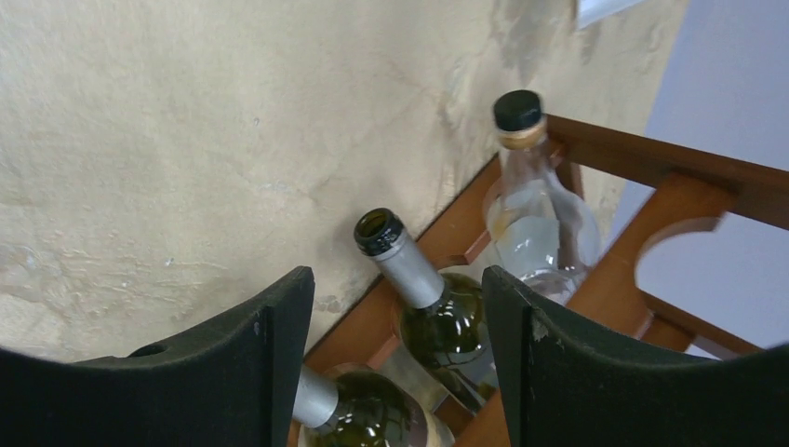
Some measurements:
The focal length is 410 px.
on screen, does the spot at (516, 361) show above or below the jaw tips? below
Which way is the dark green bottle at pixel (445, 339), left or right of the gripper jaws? right
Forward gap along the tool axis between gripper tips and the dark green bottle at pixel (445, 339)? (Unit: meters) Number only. 0.027
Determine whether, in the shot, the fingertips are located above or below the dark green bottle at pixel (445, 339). above
